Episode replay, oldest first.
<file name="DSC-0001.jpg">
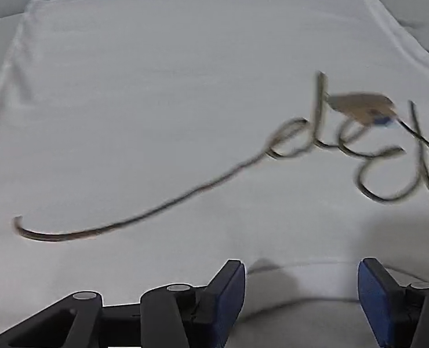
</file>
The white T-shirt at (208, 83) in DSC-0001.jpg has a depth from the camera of 33 centimetres.
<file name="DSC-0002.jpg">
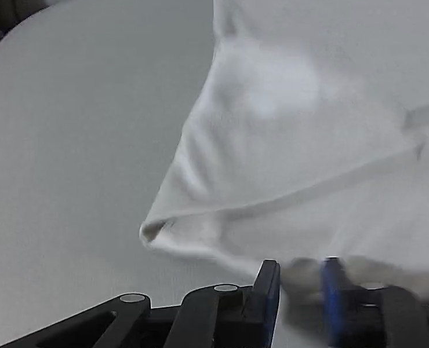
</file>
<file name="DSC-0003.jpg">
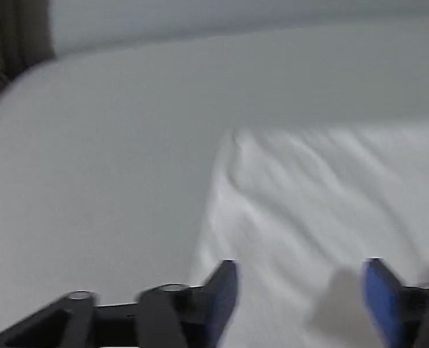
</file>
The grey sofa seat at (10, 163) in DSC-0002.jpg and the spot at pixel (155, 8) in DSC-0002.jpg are 25 centimetres apart.
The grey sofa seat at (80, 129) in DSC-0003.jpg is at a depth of 47 centimetres.
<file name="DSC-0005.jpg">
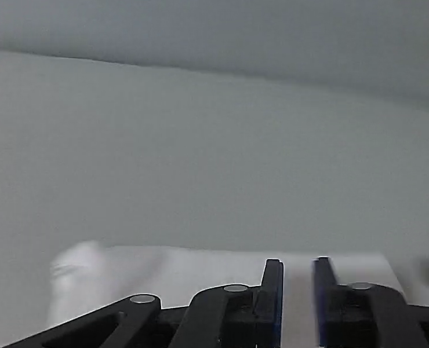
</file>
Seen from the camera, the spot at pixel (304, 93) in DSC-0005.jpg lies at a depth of 48 centimetres.
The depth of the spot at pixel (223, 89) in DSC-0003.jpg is 46 centimetres.
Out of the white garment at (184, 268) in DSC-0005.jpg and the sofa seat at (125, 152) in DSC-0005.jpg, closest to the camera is the white garment.
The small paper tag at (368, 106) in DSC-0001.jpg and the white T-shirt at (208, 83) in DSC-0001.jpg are 12 centimetres apart.
